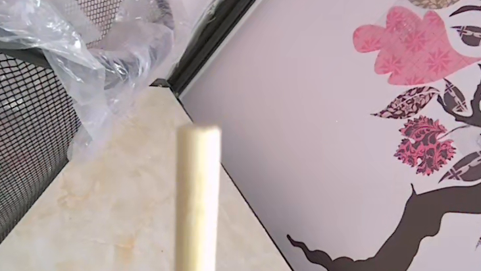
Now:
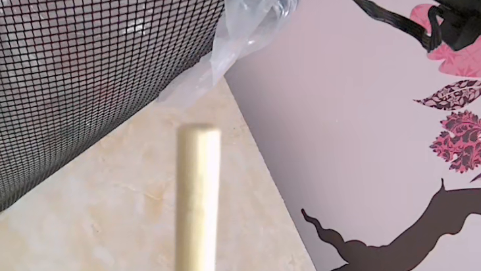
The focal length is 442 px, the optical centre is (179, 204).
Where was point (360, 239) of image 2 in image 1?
[347, 255]
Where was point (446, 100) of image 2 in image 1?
[400, 109]
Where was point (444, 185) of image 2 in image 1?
[414, 190]
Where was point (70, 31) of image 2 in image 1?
out of view
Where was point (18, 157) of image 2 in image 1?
out of view
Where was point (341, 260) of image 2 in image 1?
out of view
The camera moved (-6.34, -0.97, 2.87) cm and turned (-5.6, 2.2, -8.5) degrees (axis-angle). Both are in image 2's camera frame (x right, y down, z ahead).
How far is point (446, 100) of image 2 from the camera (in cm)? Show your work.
Same point in image 1: (400, 109)
Lens distortion: small, but non-square pixels can throw off triangulation
Estimated depth ≈ 70.3 cm
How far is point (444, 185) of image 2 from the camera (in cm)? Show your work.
Same point in image 1: (414, 190)
Lens distortion: small
With the camera's turn undone = (414, 190) rotated by (5.6, -2.2, 8.5) degrees = (396, 181)
Shift in x = 396 - 444 = -48 px
Pixels from centre = 396 - 179 = 217 px
Depth = (focal length * move right - pixels from centre * move ahead) / shift = (442 * (-6.34) - 217 * 2.87) / (-48) = (-2802.28 - 622.79) / (-48) = -3425.07 / (-48) = 71.4 cm
